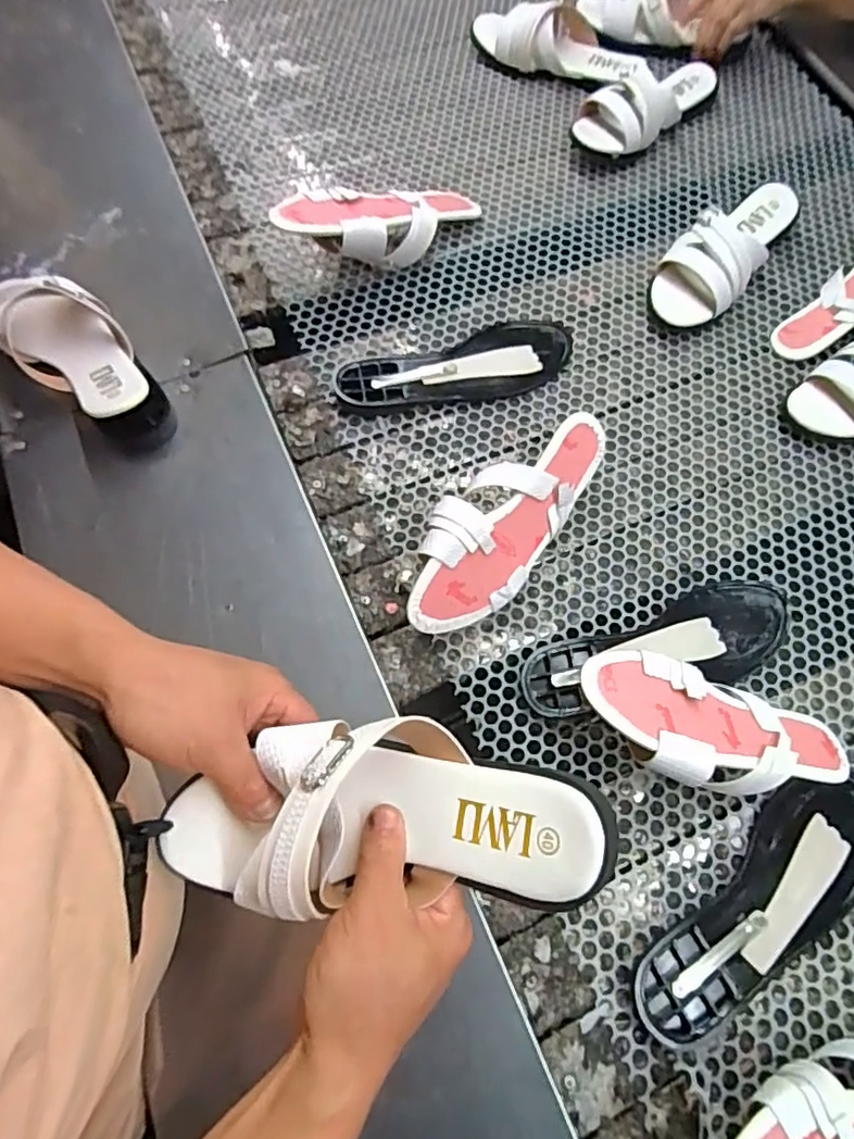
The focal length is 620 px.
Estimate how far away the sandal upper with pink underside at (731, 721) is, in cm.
48.2
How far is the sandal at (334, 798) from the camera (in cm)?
32.4
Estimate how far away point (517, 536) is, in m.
0.525
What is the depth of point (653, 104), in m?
0.775
